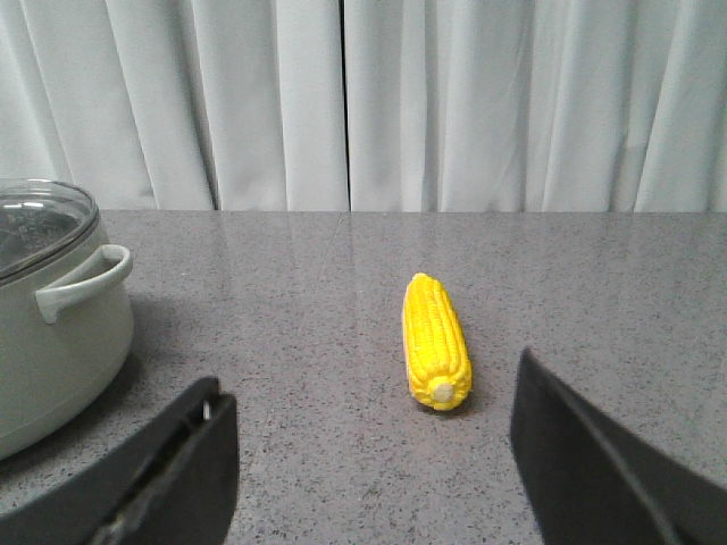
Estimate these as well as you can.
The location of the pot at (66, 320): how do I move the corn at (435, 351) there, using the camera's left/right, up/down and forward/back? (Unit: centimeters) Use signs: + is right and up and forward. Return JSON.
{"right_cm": -25.2, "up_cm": 2.6, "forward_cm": -3.3}
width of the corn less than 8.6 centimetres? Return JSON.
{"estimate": true}
